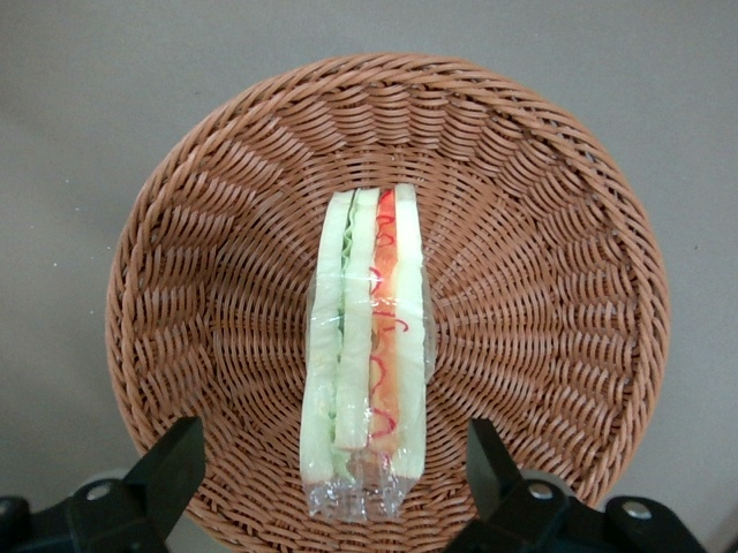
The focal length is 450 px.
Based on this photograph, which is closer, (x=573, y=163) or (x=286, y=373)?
(x=573, y=163)

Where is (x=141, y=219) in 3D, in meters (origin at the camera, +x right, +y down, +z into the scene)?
(-0.116, -0.032, 0.223)

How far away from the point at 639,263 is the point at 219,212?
22.3 centimetres

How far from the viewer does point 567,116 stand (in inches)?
8.34

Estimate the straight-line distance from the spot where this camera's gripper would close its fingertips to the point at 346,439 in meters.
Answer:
0.006

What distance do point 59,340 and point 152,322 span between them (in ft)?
0.308

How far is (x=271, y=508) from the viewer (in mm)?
268

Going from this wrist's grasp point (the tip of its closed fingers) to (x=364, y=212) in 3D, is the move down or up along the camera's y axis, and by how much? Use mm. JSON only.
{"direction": "up", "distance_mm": 89}

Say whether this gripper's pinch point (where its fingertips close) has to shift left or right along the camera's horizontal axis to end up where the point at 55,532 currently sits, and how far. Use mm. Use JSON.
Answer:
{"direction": "left", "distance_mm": 57}

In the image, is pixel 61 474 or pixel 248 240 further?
pixel 61 474

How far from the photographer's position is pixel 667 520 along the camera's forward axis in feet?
0.304

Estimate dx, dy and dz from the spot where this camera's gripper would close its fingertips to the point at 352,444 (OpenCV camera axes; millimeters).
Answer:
(5, 7, 1)

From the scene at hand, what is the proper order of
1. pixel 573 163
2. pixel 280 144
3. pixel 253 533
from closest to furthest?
pixel 573 163
pixel 280 144
pixel 253 533

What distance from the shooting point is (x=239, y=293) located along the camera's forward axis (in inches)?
10.68

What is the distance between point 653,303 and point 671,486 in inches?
6.52

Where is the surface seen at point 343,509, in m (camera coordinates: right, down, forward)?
(-0.011, 0.083, 0.163)

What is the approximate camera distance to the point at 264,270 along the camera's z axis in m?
0.268

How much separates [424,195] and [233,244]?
0.117 m

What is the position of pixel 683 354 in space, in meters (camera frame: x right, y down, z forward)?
(0.205, 0.047, 0.292)

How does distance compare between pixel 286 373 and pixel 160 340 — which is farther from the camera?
pixel 286 373

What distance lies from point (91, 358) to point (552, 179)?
30.2cm

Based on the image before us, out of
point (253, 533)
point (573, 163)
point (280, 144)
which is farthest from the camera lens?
point (253, 533)

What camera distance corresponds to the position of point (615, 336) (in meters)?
0.244

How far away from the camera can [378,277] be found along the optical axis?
205mm

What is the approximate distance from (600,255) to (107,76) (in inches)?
11.75

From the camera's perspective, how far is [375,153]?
10.15 inches

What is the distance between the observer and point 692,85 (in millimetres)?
265
